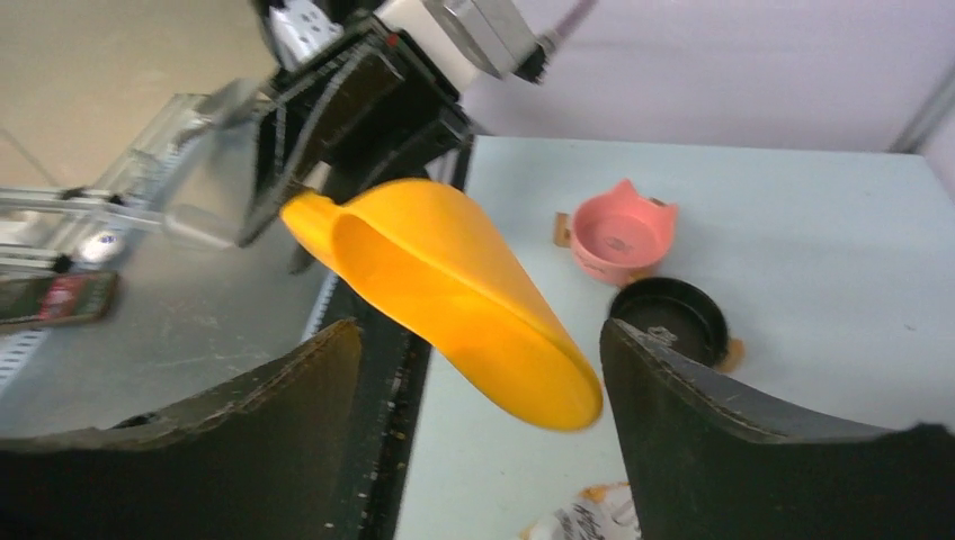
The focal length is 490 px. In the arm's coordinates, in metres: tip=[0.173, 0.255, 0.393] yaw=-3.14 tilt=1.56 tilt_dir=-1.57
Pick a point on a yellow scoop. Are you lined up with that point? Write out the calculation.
Yellow scoop: at (409, 242)
Where the gripper would land if lowered straight down: (479, 327)
Gap right in the image: about -0.019 m
Gap up in the image: about 0.008 m
Image right, in the arm's axes = (cos(yaw), sin(yaw)) = (cos(-3.14), sin(-3.14)) = (-1.000, -0.002)
Image up, in the arm's axes = (-sin(yaw), cos(yaw)) = (0.002, -1.000)
Move = gap right * image right + gap up * image up = -0.019 * (-1.000, -0.002) + 0.008 * (0.002, -1.000) = (0.019, -0.008) m
Target = tip + move = (0.173, 0.255) + (0.019, -0.008) = (0.192, 0.247) m
Length of the move = sqrt(0.019^2 + (-0.008)^2) = 0.021 m
Lined up (within 0.02 m)? 0.021 >= 0.02, so no
